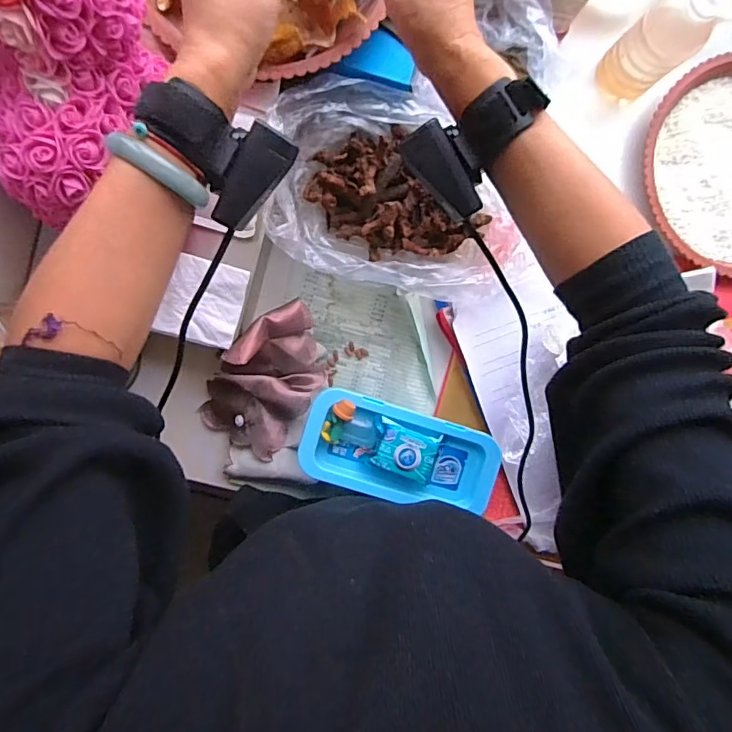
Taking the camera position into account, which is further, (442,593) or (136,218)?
(136,218)

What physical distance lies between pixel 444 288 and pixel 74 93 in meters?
0.344

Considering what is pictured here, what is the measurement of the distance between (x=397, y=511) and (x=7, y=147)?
0.361 m

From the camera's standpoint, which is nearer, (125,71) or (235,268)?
(125,71)

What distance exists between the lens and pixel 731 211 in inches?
22.70

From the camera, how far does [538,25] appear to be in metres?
0.482

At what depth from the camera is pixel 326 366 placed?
1.836 feet

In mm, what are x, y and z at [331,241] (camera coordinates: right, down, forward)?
(-35, -129, 514)

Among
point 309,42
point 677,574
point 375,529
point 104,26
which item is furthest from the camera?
point 309,42

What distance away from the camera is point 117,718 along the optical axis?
0.175 metres

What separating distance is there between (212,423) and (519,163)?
407mm

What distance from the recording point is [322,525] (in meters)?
0.279

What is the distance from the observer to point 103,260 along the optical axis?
0.921 ft

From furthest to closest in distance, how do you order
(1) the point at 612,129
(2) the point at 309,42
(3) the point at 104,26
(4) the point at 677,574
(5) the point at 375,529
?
1. (1) the point at 612,129
2. (2) the point at 309,42
3. (3) the point at 104,26
4. (5) the point at 375,529
5. (4) the point at 677,574

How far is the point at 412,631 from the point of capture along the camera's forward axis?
0.233m

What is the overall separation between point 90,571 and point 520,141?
1.116 feet

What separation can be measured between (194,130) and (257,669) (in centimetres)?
28.0

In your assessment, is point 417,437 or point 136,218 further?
point 417,437

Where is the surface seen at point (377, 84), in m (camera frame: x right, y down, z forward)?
(0.011, -0.262, 0.463)

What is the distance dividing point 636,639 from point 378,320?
1.319ft

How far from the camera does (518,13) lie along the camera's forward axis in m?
0.488

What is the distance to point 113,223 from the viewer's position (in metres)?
0.282

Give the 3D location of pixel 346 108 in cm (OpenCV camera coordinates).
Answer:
(-1.9, -24.1, 46.5)
